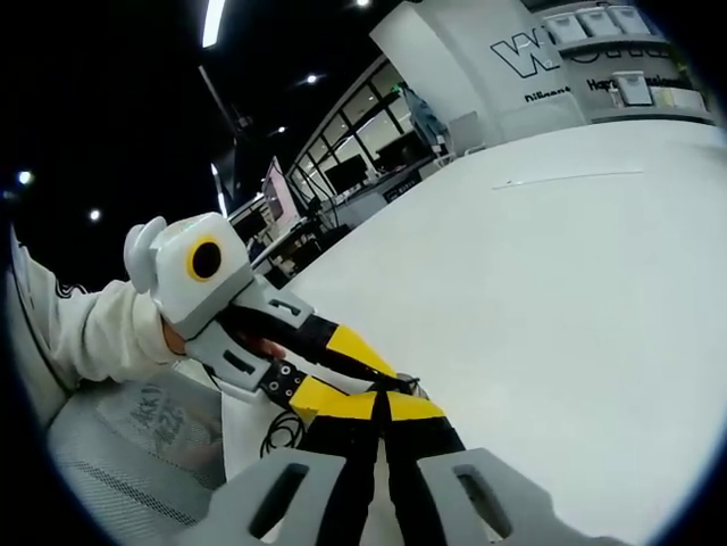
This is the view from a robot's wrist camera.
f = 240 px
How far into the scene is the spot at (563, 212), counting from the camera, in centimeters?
Roughly 20.4 centimeters.
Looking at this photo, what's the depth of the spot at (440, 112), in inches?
Somewhere near 75.9 inches.
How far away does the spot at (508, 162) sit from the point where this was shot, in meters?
Looks like 0.500 meters.
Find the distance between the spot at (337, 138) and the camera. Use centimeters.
The camera is 412.9 centimeters from the spot at (337, 138).
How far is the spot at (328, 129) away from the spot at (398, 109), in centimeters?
Somewhere around 176.6 centimeters.
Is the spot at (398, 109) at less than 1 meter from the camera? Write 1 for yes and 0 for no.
0
